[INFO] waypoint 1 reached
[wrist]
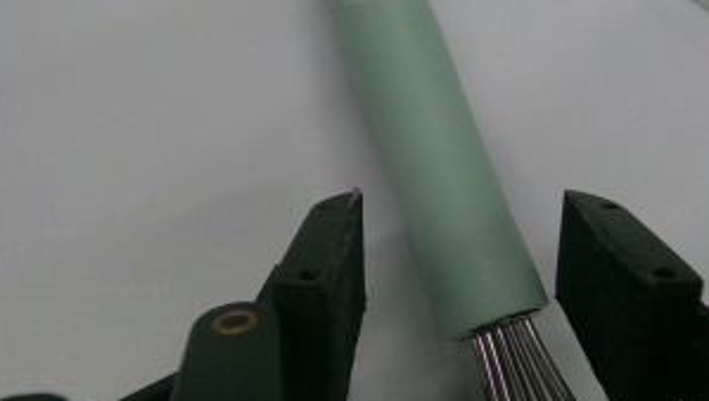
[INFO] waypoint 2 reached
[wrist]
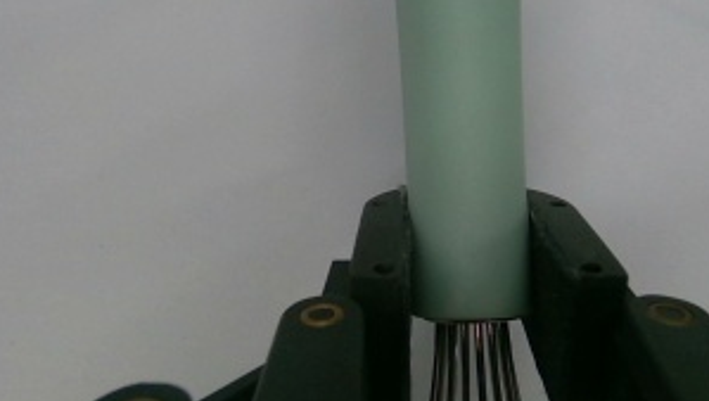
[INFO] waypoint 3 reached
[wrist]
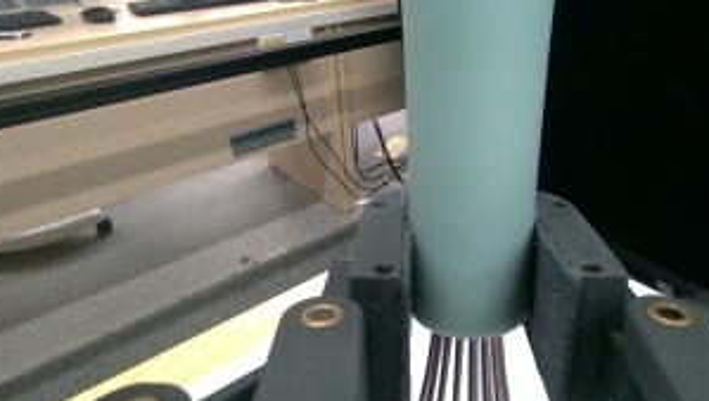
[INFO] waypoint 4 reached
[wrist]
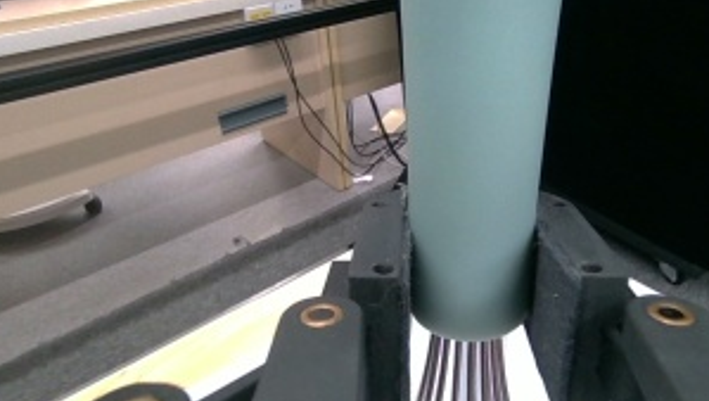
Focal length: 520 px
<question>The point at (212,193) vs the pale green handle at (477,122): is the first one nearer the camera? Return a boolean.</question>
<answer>False</answer>
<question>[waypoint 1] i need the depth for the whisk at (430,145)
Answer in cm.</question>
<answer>11</answer>
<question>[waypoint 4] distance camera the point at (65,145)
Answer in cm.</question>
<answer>132</answer>
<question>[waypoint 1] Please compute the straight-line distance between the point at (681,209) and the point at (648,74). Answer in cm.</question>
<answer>4</answer>
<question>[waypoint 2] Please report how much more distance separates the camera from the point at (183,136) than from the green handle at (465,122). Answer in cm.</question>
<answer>6</answer>
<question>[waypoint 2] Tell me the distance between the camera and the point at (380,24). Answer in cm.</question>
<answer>14</answer>
